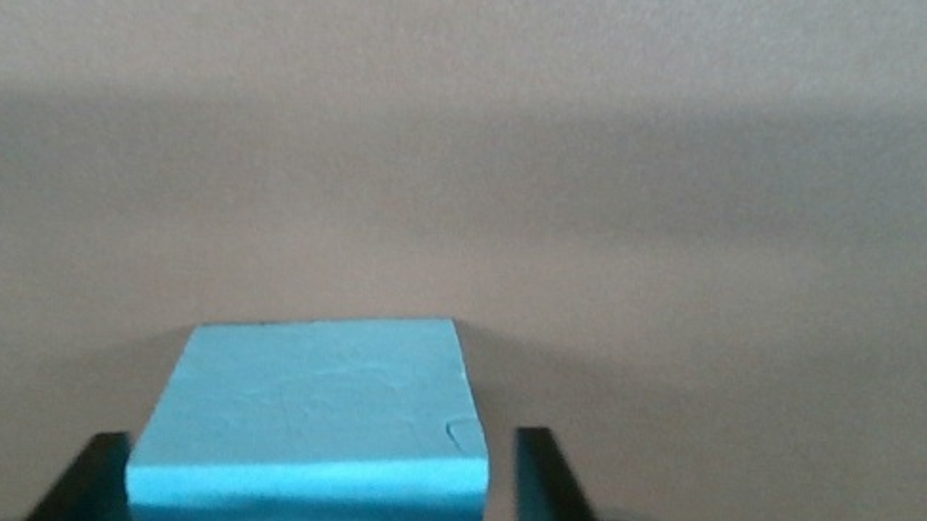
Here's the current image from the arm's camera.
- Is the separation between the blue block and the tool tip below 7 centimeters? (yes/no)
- yes
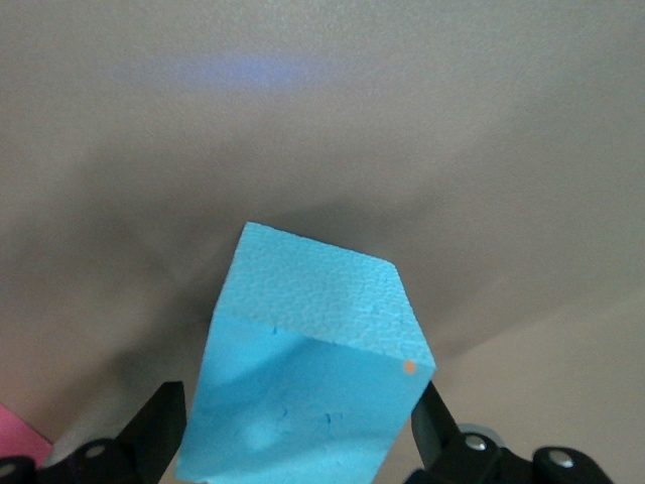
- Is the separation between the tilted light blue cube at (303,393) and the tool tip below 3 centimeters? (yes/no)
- no
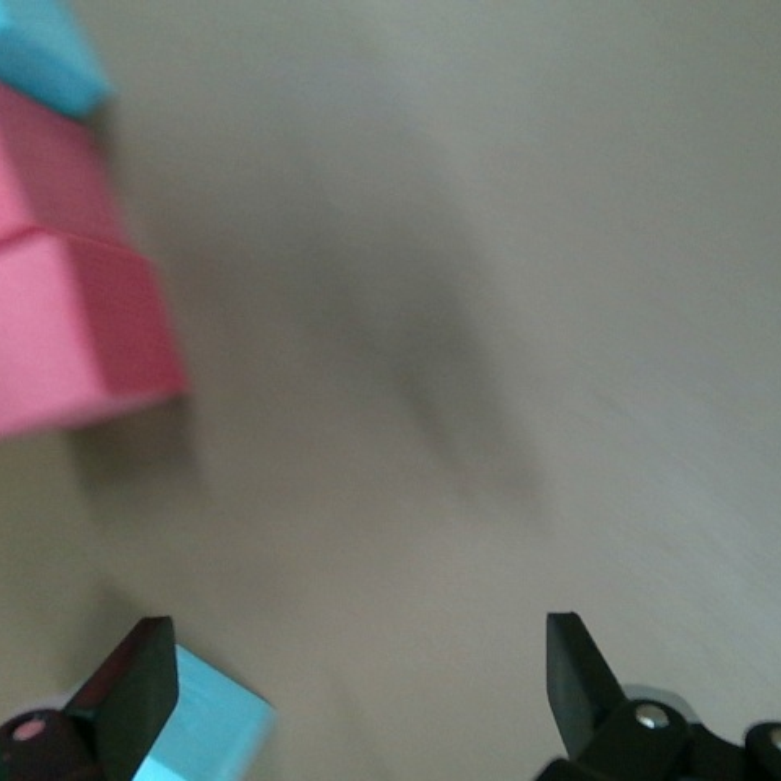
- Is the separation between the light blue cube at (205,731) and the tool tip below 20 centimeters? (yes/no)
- yes
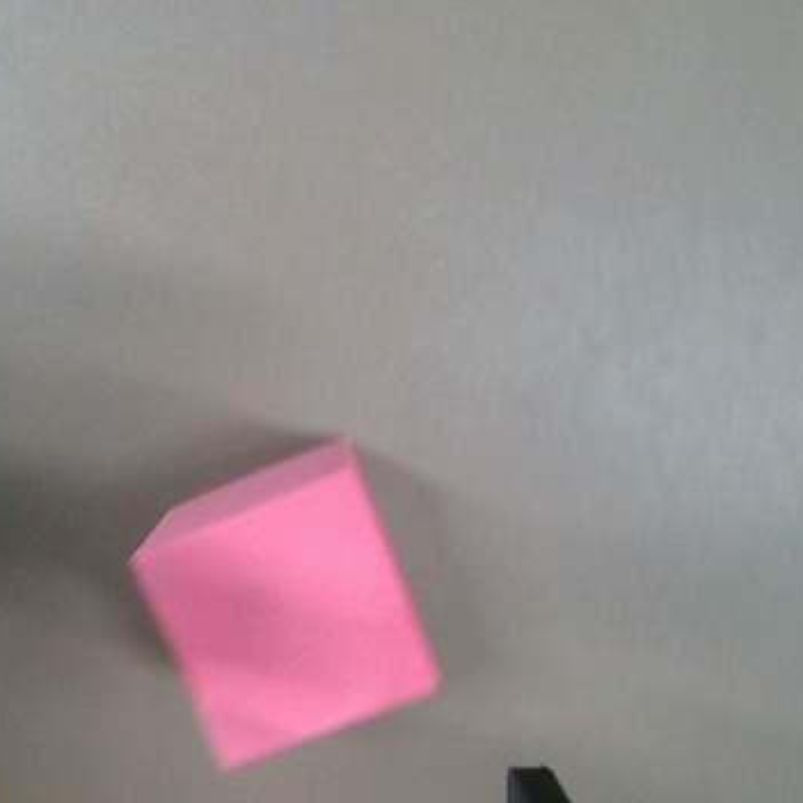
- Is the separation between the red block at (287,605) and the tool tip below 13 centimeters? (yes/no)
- yes
